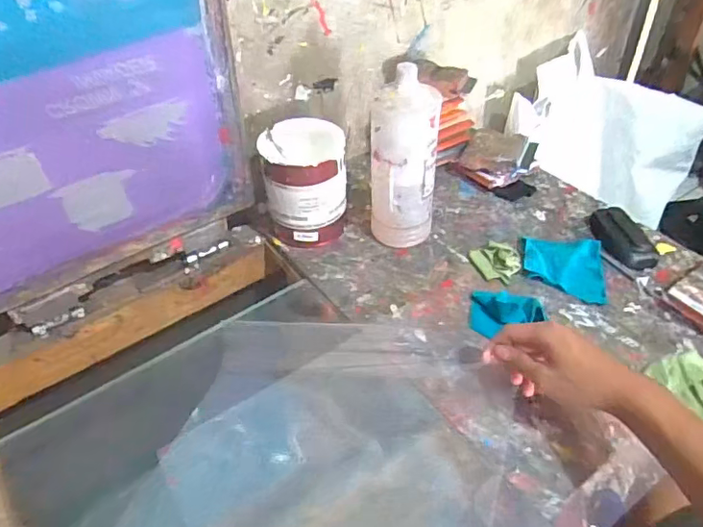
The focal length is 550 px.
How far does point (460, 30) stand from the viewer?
2.901 ft

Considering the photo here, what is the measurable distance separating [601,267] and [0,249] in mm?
697

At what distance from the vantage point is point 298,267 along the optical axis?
72.7cm

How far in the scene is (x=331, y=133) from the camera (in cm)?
70.7

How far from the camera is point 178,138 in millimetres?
604

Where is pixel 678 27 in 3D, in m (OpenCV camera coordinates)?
(1.105, -0.797, 1.850)

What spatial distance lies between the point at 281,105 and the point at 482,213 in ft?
1.070

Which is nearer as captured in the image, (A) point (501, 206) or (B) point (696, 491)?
(B) point (696, 491)

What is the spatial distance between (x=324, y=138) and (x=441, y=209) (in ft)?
0.682

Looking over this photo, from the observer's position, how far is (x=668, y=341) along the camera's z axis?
621mm

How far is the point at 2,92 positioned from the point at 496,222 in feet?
1.970

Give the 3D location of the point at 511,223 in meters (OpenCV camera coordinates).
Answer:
(0.227, -0.057, 0.776)

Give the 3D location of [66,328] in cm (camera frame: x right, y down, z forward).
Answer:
(-35.1, 8.0, 67.4)

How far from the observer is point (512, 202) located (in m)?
0.808

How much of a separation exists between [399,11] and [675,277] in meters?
0.521

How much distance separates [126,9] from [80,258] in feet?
0.940

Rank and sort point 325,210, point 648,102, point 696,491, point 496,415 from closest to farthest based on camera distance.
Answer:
point 696,491, point 496,415, point 325,210, point 648,102

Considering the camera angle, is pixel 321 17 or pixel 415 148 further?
pixel 321 17

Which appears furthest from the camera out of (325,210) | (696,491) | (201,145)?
(325,210)

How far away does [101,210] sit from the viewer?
2.003 ft

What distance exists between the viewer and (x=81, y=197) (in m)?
0.587

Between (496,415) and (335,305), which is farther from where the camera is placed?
(335,305)

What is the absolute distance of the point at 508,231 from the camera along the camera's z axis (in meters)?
0.766
